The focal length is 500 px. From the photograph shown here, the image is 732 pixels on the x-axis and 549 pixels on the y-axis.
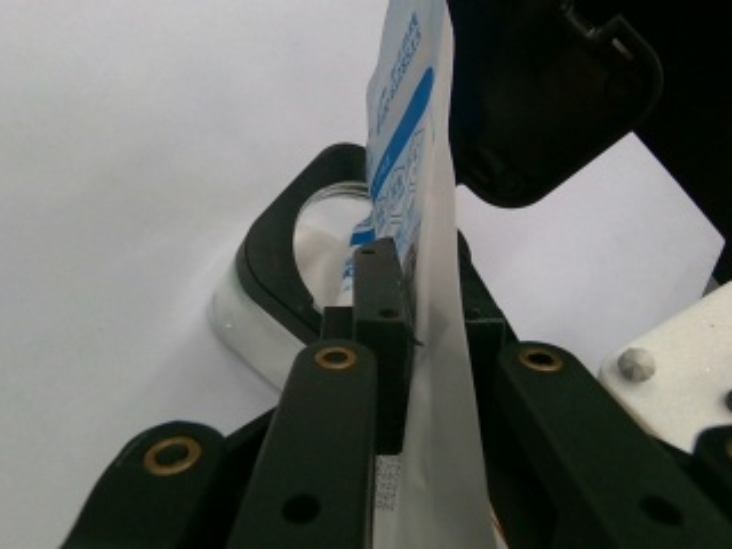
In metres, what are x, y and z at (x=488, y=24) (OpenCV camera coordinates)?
(0.040, -0.082, 0.163)

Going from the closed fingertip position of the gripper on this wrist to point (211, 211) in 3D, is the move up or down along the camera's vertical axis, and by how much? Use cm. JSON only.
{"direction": "up", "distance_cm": 3.8}

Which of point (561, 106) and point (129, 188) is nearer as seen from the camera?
point (561, 106)

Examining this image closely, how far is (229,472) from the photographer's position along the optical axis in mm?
62

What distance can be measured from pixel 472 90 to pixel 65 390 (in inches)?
7.54

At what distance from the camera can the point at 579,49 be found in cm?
15.6

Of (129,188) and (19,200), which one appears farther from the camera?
(129,188)

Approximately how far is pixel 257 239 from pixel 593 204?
30.4cm

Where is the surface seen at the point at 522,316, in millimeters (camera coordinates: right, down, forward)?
(97, 26, 308)

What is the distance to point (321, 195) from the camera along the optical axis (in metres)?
0.179

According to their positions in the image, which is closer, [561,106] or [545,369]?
[545,369]

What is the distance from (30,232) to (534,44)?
208 millimetres

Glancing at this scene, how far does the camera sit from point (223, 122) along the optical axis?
26.2 cm

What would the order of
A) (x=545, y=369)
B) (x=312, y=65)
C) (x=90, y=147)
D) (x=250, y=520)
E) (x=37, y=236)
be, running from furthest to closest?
(x=312, y=65), (x=90, y=147), (x=37, y=236), (x=545, y=369), (x=250, y=520)

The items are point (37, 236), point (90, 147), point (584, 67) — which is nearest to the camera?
point (584, 67)

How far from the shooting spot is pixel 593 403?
0.214ft

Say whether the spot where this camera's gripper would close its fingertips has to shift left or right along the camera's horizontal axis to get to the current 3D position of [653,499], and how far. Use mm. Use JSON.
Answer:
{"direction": "right", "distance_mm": 22}

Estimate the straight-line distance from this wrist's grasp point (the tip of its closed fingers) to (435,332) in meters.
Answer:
0.029

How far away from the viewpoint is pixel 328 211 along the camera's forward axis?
19.1 cm

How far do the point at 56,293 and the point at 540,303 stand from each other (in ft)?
0.876

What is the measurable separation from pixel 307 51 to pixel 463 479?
0.289 m

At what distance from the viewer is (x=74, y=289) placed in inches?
8.04

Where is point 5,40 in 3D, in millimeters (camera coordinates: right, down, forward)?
(-168, -110, 227)

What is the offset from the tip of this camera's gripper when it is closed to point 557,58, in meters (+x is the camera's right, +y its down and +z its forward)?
(0.054, -0.077, 0.046)

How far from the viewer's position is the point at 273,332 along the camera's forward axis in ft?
0.619

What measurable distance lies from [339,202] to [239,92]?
0.124 meters

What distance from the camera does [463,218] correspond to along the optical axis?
31.4 cm
